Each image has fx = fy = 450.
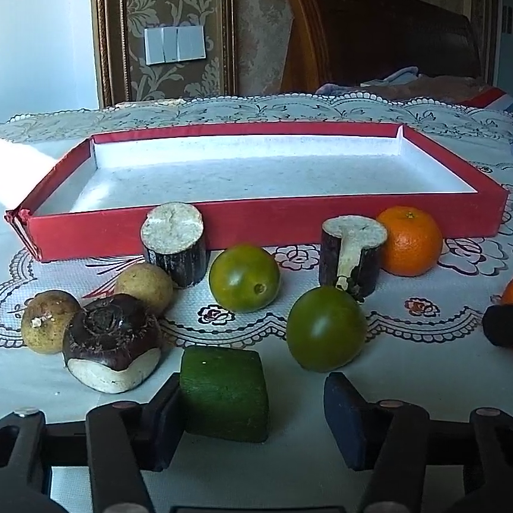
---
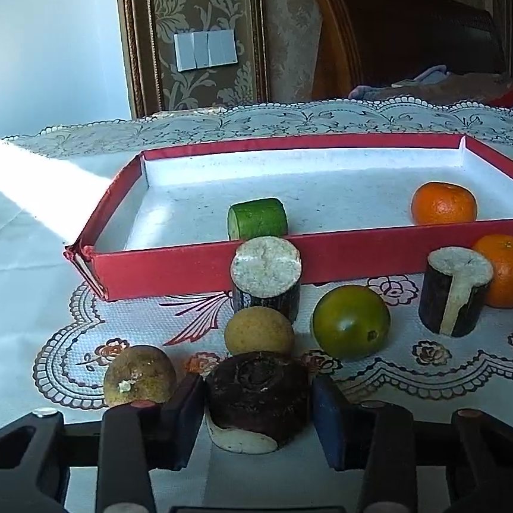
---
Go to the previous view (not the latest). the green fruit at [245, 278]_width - 3 centimetres
